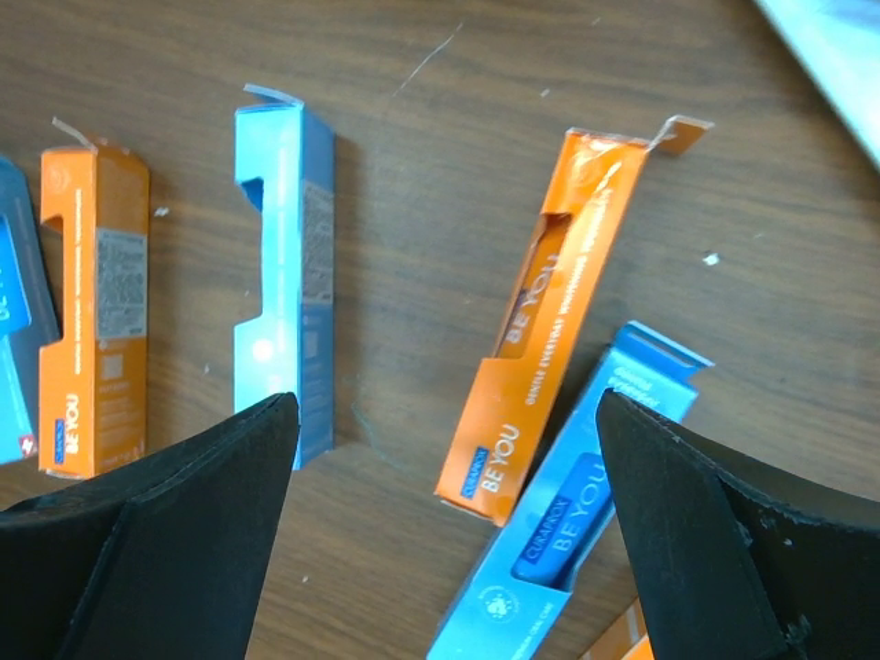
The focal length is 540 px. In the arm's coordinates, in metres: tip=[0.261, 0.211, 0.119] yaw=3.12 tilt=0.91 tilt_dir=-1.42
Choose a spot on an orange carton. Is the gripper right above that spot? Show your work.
Orange carton: pixel (558, 311)
Spot straight below the gripper: (485, 384)
Error right in the image ≈ 0.028 m
Error up in the image ≈ 0.030 m
Image right, in the arm's axes = (cos(yaw), sin(yaw)) = (cos(3.12), sin(3.12)) = (-1.000, 0.022)
Image up, in the arm's axes = (-sin(yaw), cos(yaw)) = (-0.022, -1.000)
Move = error right * image right + error up * image up = 0.028 * (-1.000, 0.022) + 0.030 * (-0.022, -1.000) = (-0.029, -0.029) m
Goal = tip + move = (0.261, 0.211) + (-0.029, -0.029) = (0.232, 0.182) m
Length of the move = sqrt((-0.029)^2 + (-0.029)^2) = 0.041 m
Lined up (within 0.02 m)? 0.041 >= 0.02, so no
